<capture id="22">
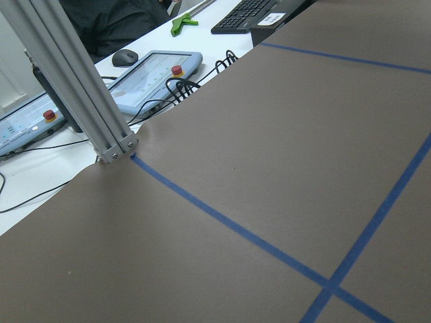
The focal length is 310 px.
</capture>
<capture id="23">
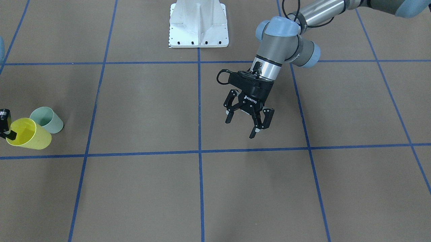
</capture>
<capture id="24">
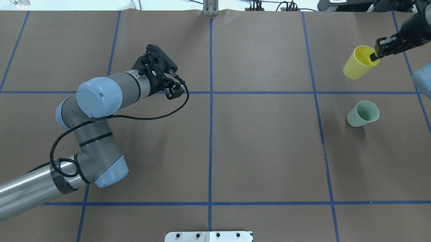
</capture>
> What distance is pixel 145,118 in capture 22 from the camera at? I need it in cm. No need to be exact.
75cm.
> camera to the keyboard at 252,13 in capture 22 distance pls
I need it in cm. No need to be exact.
104cm.
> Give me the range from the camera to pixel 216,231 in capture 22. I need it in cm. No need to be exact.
38cm.
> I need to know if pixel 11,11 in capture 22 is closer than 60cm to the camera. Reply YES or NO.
YES.
